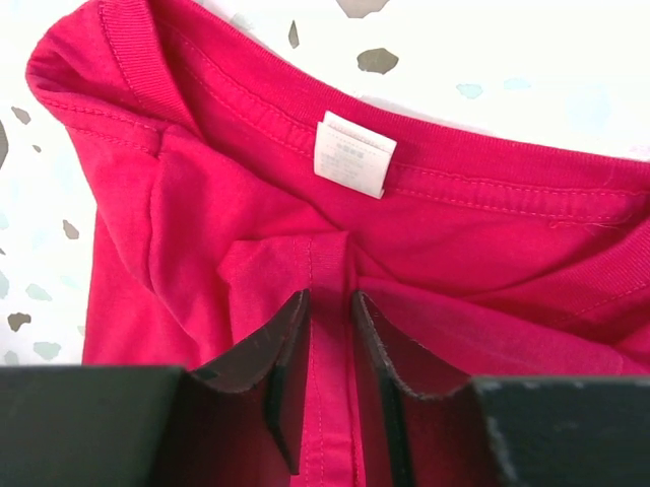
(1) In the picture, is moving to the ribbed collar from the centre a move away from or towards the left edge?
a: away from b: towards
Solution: a
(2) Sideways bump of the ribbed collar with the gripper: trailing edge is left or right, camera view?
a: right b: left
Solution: b
